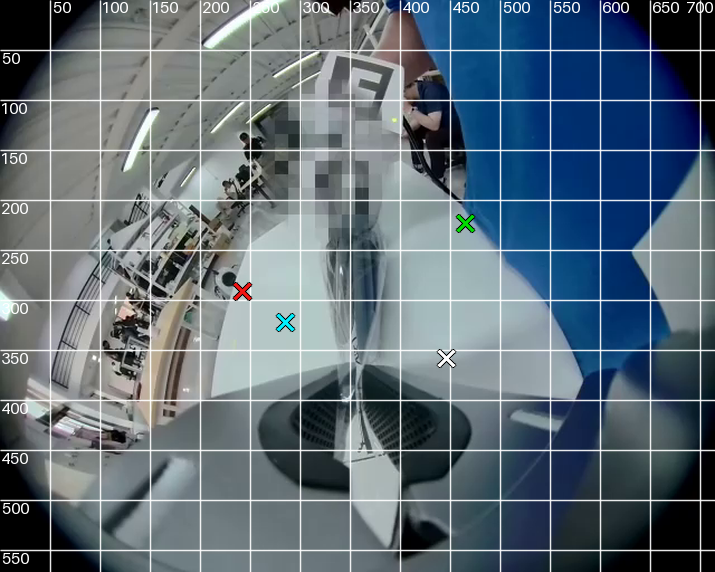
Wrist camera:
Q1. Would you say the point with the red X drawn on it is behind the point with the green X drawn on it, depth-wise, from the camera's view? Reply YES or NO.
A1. YES

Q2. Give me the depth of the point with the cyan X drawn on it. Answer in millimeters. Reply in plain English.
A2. The z-distance from the camera to the point with the cyan X drawn on it is 291 millimeters.

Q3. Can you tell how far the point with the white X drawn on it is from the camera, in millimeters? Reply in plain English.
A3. The point with the white X drawn on it sits 160 millimeters from the camera.

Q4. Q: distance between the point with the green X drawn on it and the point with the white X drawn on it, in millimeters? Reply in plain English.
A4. The distance of the point with the green X drawn on it from the point with the white X drawn on it is about 208 millimeters.

